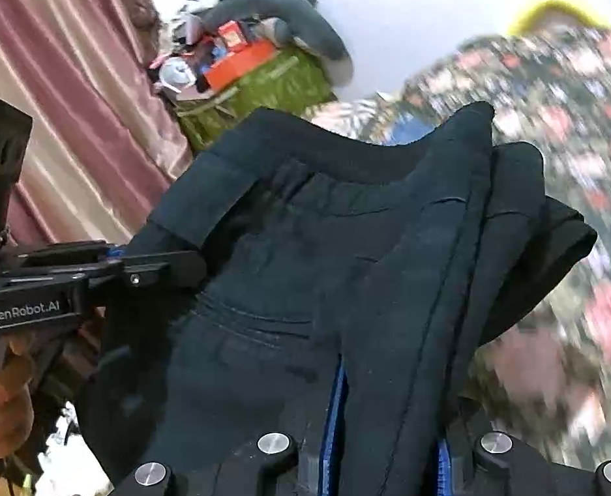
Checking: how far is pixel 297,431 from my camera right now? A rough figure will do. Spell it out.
Eight centimetres.
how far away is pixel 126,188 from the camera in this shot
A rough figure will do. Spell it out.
One hundred fifty-nine centimetres.
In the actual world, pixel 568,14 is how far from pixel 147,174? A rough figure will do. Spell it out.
One hundred seventy-two centimetres.
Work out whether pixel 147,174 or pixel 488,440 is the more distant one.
Pixel 147,174.
